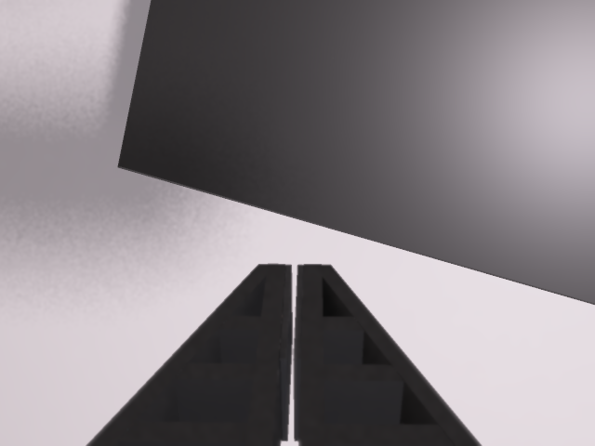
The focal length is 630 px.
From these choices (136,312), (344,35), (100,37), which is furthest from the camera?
(136,312)

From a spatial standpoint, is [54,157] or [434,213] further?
[54,157]

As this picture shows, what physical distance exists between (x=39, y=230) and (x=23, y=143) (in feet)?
0.104

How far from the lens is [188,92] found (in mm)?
177

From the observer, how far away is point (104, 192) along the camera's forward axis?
0.220 meters

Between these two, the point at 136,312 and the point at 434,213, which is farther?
the point at 136,312

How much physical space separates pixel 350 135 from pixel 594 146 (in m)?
0.069

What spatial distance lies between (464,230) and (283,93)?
0.067 m

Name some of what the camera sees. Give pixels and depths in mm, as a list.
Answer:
- box (445, 131): 177 mm

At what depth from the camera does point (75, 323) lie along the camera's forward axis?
0.238 m

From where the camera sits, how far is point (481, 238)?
18.7 cm

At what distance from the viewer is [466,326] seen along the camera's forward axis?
23.2 cm

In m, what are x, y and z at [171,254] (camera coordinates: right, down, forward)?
(-0.045, 0.011, 0.227)

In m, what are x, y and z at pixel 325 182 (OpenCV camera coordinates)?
(0.008, -0.012, 0.183)

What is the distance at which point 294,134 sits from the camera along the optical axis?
0.588ft

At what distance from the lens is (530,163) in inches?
7.05

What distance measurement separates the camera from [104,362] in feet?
0.797

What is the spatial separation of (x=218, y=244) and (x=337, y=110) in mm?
74
